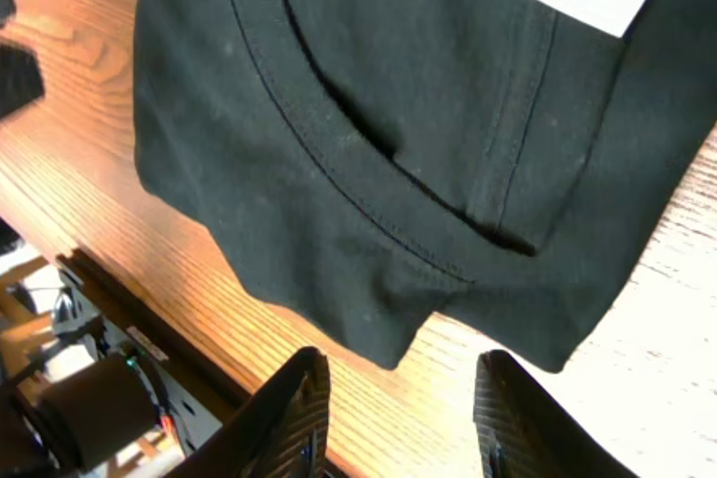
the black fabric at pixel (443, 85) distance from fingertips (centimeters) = 10.7
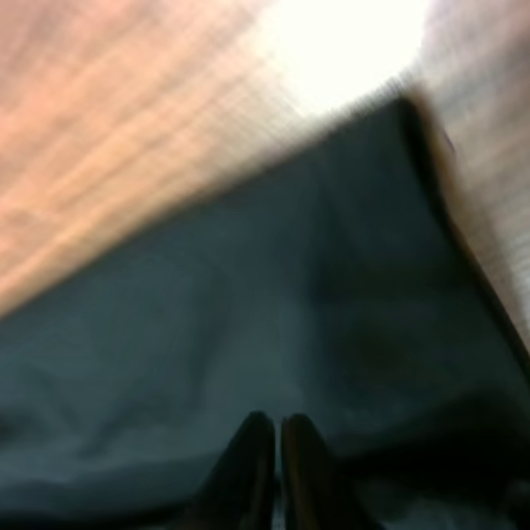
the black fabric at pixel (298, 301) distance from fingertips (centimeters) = 5.1
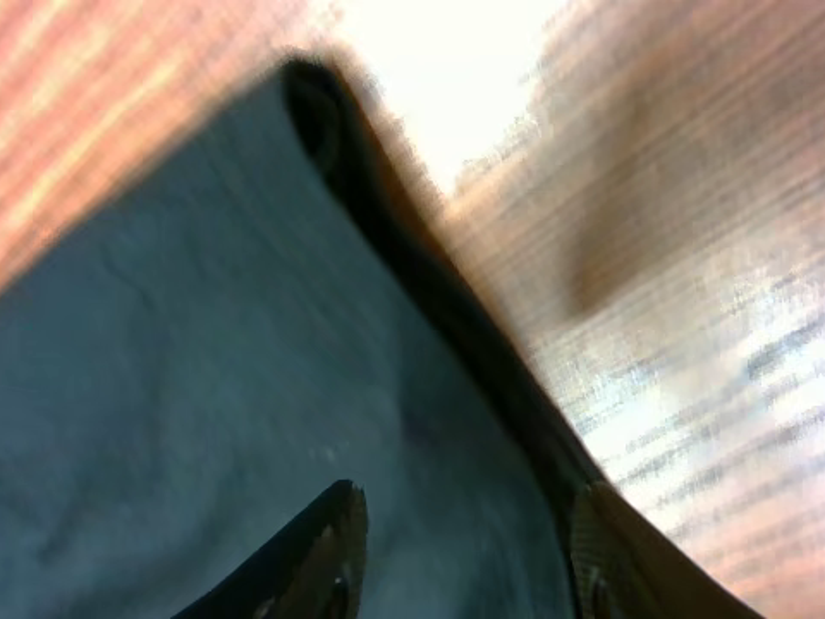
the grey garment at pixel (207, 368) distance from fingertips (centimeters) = 9.0
